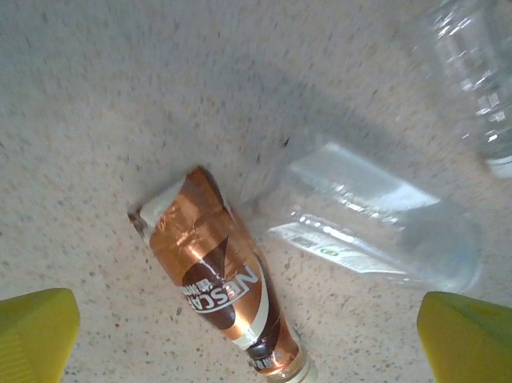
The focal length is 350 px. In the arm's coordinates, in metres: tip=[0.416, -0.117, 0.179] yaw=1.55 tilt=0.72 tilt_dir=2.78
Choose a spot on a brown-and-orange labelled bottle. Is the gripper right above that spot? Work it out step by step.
Brown-and-orange labelled bottle: at (201, 243)
Going straight down, the gripper lands at: (196, 278)
Gap right in the picture: about 0.002 m
Gap up in the picture: about 0.019 m
Picture right, in the arm's axes = (cos(yaw), sin(yaw)) = (cos(1.55), sin(1.55)) = (0.021, 1.000)
Picture up, in the arm's axes = (-sin(yaw), cos(yaw)) = (-1.000, 0.021)
Move = gap right * picture right + gap up * picture up = 0.002 * (0.021, 1.000) + 0.019 * (-1.000, 0.021) = (-0.019, 0.002) m
Target = tip + move = (0.416, -0.117) + (-0.019, 0.002) = (0.397, -0.115) m
Distance to move = sqrt((-0.019)^2 + 0.002^2) = 0.019 m
Lined up (within 0.02 m)? 0.019 < 0.02, so yes
